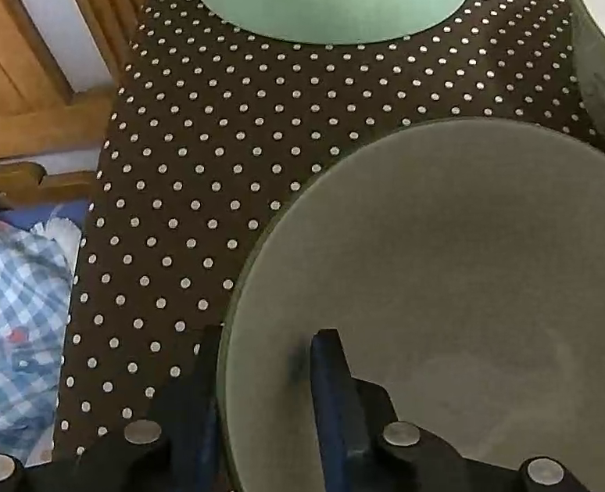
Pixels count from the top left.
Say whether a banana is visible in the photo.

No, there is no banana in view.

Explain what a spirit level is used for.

A spirit level is used to check whether a surface is perfectly horizontal or vertical.

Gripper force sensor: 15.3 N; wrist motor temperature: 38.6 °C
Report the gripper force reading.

15.3 N

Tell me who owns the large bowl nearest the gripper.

The photo can't show that.

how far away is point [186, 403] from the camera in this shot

8.8 cm

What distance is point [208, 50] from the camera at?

22.9 cm

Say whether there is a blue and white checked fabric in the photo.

Yes, a blue and white checked fabric is at the left edge.

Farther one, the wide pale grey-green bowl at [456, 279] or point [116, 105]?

point [116, 105]

